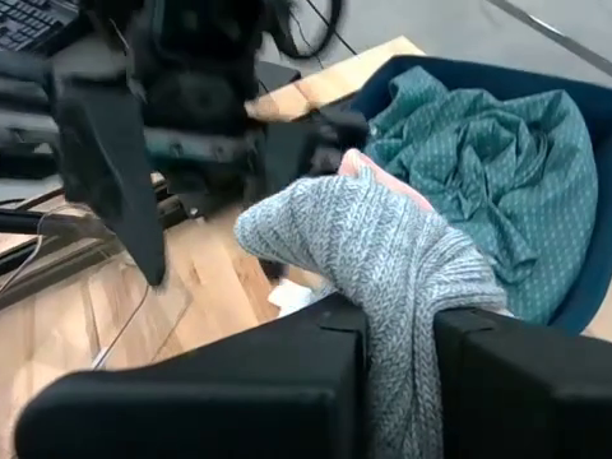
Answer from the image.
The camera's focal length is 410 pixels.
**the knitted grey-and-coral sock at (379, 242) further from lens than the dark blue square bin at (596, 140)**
no

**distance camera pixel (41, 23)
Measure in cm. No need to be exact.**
Depth: 80 cm.

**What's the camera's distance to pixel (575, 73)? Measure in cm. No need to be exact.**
Around 184 cm.

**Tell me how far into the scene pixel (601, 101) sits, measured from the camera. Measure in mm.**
Maybe 397 mm.

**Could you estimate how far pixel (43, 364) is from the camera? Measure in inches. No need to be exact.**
20 in or so.

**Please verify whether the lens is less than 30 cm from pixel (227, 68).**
yes

